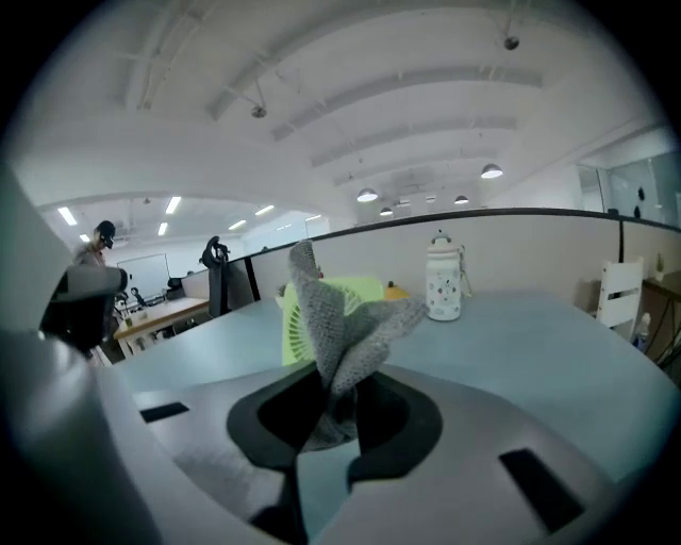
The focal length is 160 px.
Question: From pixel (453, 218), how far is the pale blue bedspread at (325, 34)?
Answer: No pale blue bedspread visible

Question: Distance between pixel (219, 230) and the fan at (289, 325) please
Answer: 6078 millimeters

